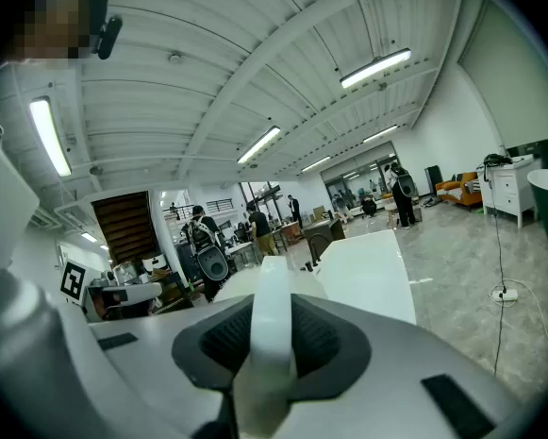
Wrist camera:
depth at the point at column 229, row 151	2.90 metres
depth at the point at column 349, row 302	0.61 metres
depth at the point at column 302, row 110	2.36 metres
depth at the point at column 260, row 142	2.45 metres
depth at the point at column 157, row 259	2.75 metres
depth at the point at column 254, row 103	1.87 metres
